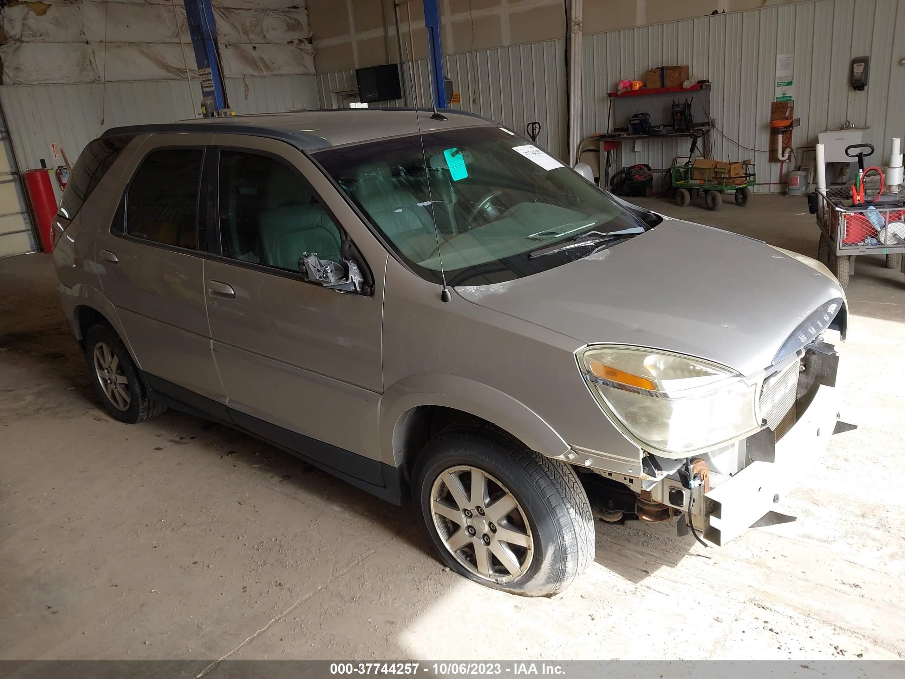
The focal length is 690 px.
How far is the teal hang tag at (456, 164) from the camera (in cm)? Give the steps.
Endpoints: (450, 148), (460, 179)
Actual size: about 13.6 cm
Size in the image = sqrt((460 - 450)^2 + (179 - 148)^2) = 33 px
Distance = focal length * actual size / size in the image = 690 * 13.6 / 33 = 284.4 cm
